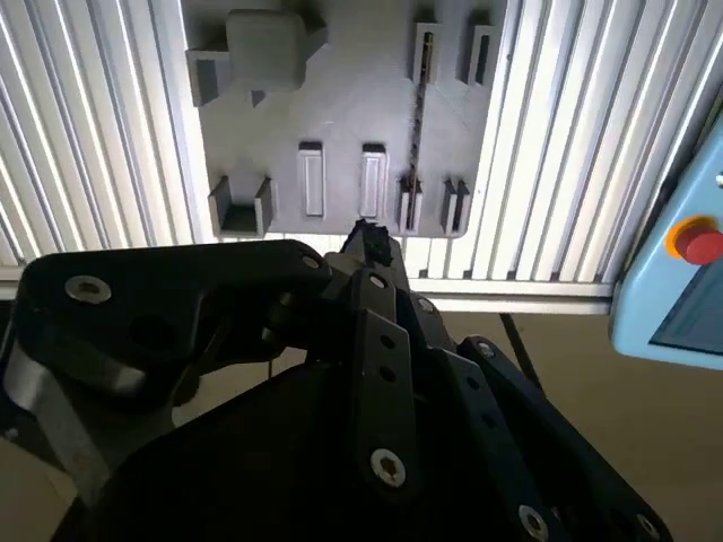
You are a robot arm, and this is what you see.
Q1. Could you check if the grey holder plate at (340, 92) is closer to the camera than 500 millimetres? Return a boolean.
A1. true

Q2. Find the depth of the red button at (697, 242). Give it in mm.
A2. 325

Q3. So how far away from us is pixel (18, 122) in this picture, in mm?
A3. 329

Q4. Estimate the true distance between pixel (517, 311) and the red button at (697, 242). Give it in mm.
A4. 149

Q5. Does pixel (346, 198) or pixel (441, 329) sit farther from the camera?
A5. pixel (346, 198)

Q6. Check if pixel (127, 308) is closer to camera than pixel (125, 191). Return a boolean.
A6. true

